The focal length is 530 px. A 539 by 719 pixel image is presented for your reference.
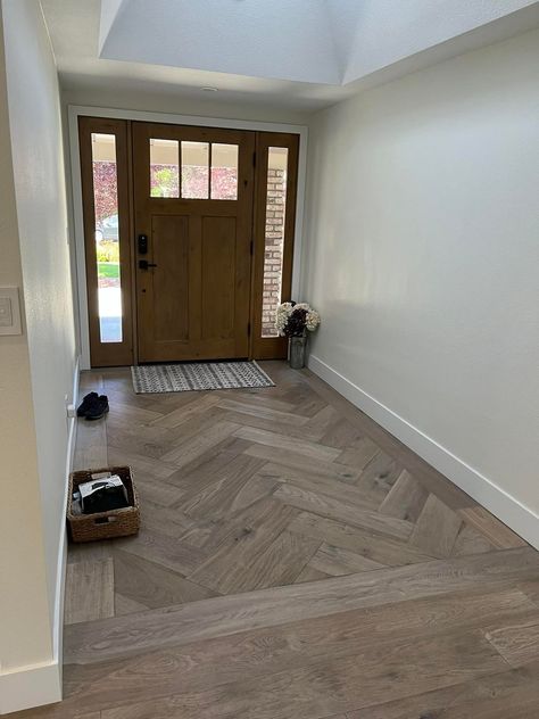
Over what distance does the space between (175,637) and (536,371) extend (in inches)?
74.5

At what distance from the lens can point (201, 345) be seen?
505 centimetres

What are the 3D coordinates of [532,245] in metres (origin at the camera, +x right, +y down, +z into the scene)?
(1.20, -0.52, 2.43)

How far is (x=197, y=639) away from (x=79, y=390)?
2.73 metres

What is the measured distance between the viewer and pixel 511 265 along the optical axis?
2.56 metres

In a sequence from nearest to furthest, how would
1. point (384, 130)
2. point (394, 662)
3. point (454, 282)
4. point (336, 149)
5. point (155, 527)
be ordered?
1. point (394, 662)
2. point (155, 527)
3. point (454, 282)
4. point (384, 130)
5. point (336, 149)

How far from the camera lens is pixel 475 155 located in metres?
2.76

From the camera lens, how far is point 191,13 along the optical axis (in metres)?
3.16

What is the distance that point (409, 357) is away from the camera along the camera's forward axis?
343cm

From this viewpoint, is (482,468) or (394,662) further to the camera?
(482,468)

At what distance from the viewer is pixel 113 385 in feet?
14.4

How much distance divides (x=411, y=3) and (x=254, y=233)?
243 cm

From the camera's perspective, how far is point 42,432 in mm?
1654

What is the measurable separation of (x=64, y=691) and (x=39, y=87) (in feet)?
7.51

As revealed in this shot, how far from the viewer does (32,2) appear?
6.84 ft

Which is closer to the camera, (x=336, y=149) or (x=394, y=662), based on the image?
(x=394, y=662)

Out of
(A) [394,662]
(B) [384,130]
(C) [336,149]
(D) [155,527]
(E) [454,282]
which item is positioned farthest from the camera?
(C) [336,149]

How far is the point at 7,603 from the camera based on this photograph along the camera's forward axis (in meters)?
1.51

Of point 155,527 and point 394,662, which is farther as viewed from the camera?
point 155,527

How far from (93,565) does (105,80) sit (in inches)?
128

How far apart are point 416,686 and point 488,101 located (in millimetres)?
2595

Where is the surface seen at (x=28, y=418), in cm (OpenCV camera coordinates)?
(-64, 16, 143)

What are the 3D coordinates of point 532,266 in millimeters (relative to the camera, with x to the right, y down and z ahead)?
(1202, -423, 2438)
